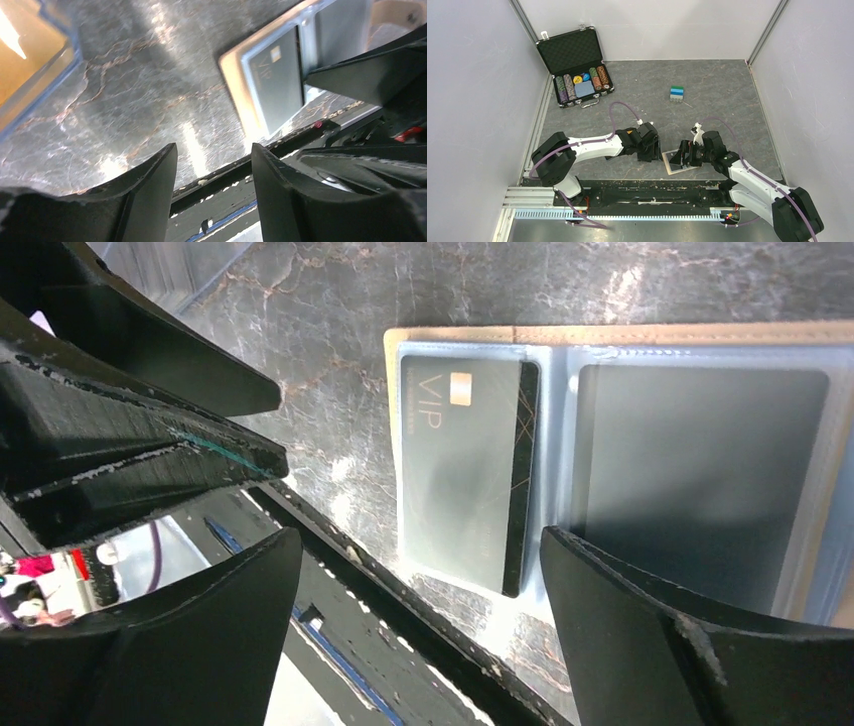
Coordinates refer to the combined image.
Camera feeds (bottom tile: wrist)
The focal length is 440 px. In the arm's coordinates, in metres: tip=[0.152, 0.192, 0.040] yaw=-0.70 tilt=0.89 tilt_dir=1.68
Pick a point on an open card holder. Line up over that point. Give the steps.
Open card holder: pixel (454, 335)
Spot straight below the gripper: (462, 516)
Error right in the image ≈ -0.014 m
Error up in the image ≈ 0.066 m
Image right, in the arm's axes = (cos(yaw), sin(yaw)) = (cos(-0.70), sin(-0.70)) = (0.765, -0.644)
Image up, in the arm's axes = (-sin(yaw), cos(yaw)) = (0.644, 0.765)
Move = error right × image right + error up × image up = -0.014 × (0.765, -0.644) + 0.066 × (0.644, 0.765) = (0.032, 0.060) m
Goal = tip + move = (0.152, 0.192) + (0.032, 0.060) = (0.184, 0.252) m
Length of the move = √(0.032² + 0.060²) = 0.068 m
Lined up to begin with (within 0.02 m)? 0.068 ≥ 0.02, so no
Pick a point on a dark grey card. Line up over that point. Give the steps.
Dark grey card: pixel (464, 474)
Spot straight below the gripper: (462, 516)
Error right in the image ≈ 0.000 m
Error up in the image ≈ 0.017 m
Image right, in the arm's axes = (cos(yaw), sin(yaw)) = (cos(-0.70), sin(-0.70)) = (0.765, -0.644)
Image up, in the arm's axes = (-sin(yaw), cos(yaw)) = (0.644, 0.765)
Move = error right × image right + error up × image up = 0.000 × (0.765, -0.644) + 0.017 × (0.644, 0.765) = (0.011, 0.013) m
Goal = tip + move = (0.152, 0.192) + (0.011, 0.013) = (0.163, 0.205) m
Length of the move = √(0.011² + 0.013²) = 0.017 m
Lined up to begin with (within 0.02 m)? 0.017 < 0.02, so yes
